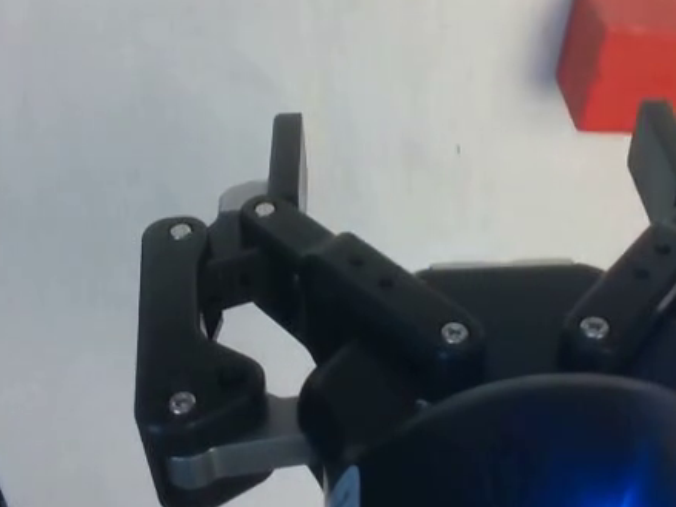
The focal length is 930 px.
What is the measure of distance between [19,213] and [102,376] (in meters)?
0.123

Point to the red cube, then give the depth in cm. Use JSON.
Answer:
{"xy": [638, 50], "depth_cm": 37.0}

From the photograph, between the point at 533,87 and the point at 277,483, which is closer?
the point at 533,87

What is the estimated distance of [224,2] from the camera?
0.407 meters

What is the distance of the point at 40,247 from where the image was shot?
1.614ft

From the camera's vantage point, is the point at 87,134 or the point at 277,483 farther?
the point at 277,483

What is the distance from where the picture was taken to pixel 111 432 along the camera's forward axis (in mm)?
588

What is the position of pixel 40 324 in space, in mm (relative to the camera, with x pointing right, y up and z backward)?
(-166, -40, -528)

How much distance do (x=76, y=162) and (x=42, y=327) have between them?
0.117m

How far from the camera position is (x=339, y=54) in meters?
0.424

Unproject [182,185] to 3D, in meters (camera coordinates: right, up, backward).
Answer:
(-0.078, 0.034, -0.469)

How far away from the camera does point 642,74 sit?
1.237 ft

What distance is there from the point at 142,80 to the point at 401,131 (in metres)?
0.123

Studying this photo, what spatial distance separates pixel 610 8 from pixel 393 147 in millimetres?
123

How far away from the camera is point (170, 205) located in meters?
0.476

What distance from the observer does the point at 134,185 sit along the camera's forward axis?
46.8 cm

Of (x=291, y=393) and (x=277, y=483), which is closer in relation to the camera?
(x=291, y=393)

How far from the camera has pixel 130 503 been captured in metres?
0.635
